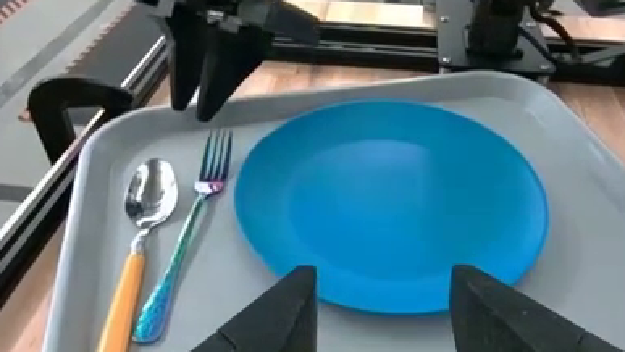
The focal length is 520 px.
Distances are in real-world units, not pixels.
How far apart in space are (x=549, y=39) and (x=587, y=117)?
128mm

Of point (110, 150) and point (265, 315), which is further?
point (110, 150)

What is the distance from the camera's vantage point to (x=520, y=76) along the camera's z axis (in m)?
0.538

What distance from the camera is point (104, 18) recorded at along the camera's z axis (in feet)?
9.097

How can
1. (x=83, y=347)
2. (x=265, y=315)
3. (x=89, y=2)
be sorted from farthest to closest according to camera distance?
(x=89, y=2) > (x=83, y=347) > (x=265, y=315)

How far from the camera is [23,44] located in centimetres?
256.2

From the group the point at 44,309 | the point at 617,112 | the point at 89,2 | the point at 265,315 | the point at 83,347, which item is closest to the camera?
the point at 265,315

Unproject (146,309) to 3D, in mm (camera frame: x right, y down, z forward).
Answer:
(-112, 90, 356)

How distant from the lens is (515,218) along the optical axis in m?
0.400

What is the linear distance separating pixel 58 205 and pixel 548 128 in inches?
17.73

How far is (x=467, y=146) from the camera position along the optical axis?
47.4cm

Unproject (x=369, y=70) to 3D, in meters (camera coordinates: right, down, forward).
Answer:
(0.066, -0.121, 0.603)

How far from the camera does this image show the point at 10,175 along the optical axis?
1.828 m

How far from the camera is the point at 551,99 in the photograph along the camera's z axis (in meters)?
0.512

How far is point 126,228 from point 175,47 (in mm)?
149

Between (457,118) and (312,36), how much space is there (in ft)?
0.590

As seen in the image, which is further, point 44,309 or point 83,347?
point 44,309

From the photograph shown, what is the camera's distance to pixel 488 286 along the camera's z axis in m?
0.091

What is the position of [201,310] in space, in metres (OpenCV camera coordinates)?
(-0.076, 0.093, 0.359)

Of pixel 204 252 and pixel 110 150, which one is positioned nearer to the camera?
pixel 204 252

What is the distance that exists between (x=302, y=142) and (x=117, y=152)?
0.556ft

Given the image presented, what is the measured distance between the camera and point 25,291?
0.379m

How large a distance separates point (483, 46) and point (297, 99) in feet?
0.718
